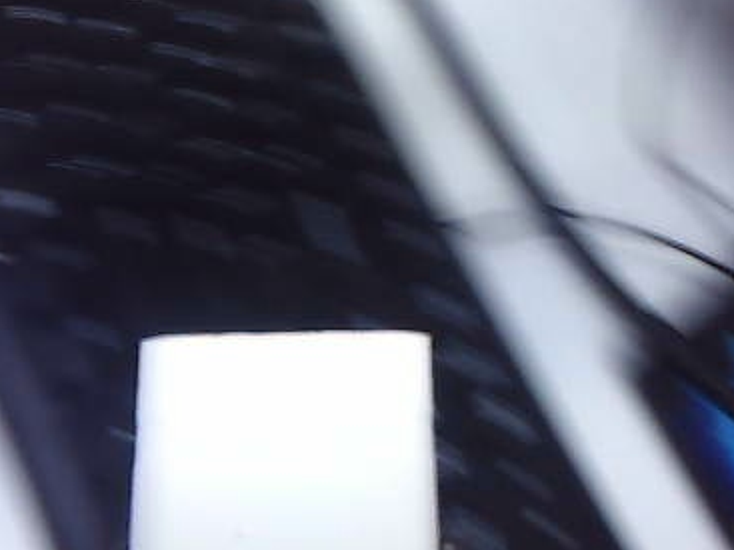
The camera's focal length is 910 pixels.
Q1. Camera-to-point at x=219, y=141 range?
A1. 279 mm

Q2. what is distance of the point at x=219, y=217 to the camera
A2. 270 mm

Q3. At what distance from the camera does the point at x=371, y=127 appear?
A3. 301 mm

